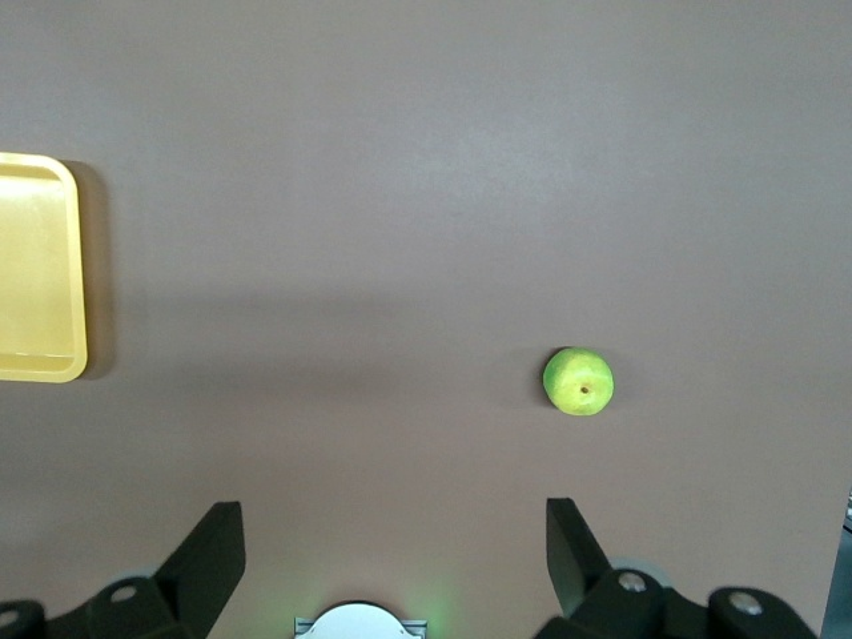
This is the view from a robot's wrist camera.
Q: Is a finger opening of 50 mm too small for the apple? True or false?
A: True.
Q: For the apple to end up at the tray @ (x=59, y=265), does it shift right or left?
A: Left.
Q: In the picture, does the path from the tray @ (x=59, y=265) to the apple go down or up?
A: Down.
